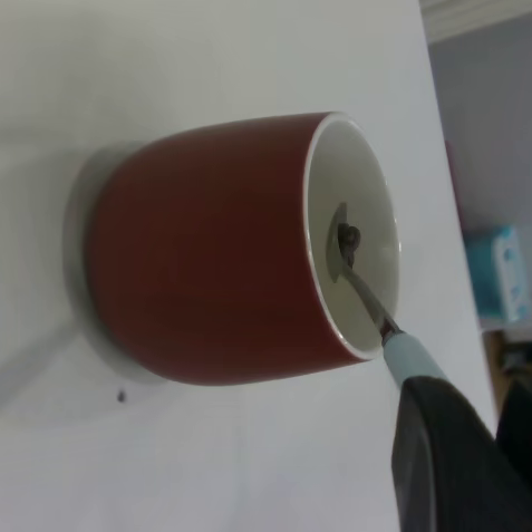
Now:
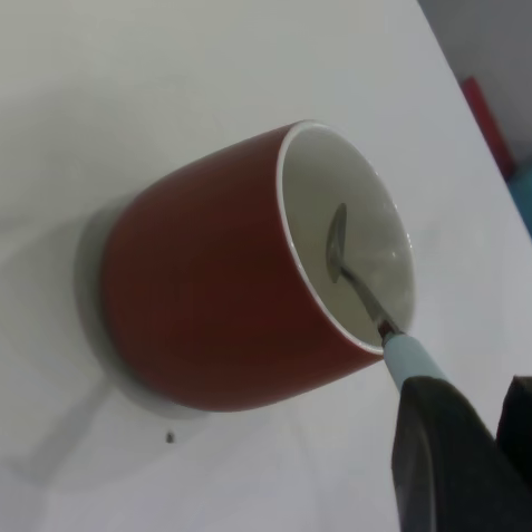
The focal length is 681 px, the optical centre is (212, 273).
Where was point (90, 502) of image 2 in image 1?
[32, 443]
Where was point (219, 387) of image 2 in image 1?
[191, 356]
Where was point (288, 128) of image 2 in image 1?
[323, 115]
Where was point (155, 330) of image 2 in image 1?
[142, 284]
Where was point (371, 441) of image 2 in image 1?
[301, 449]
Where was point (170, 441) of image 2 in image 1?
[120, 400]
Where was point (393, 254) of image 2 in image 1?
[385, 269]
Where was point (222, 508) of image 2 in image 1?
[154, 480]
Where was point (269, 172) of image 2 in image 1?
[300, 152]
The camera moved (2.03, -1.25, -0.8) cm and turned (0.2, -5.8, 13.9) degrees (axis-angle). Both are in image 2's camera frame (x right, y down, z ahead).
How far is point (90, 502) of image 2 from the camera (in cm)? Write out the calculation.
Match in image 1: (32, 443)
Lens distortion: small
Without the rotation = (32, 443) rotated by (-0.2, 5.8, -13.9) degrees = (148, 472)
Parallax in x = 148 - 90 = 58 px
Pixels from centre = 148 - 212 = -64 px
Depth = (focal length * move right - pixels from centre * move ahead) / parallax = (681 * 2.03 - (-64) * (-0.8)) / 58 = (1382.43 - 51.2) / 58 = 1331.23 / 58 = 23.0 cm
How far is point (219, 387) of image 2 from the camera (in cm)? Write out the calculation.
Match in image 1: (191, 356)
Lens distortion: small
Without the rotation = (191, 356) rotated by (-0.2, 5.8, -13.9) degrees = (280, 353)
Parallax in x = 280 - 219 = 61 px
Pixels from centre = 280 - 212 = 68 px
Depth = (focal length * move right - pixels from centre * move ahead) / parallax = (681 * 2.03 - 68 * (-0.8)) / 61 = (1382.43 - (-54.4)) / 61 = 1436.83 / 61 = 23.6 cm
